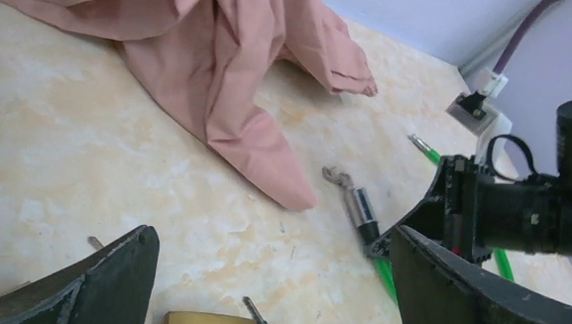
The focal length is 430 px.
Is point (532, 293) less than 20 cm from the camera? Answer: Yes
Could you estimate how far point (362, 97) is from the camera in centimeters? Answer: The depth is 61.2 cm.
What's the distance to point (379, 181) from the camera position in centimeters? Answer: Around 52.0 cm.
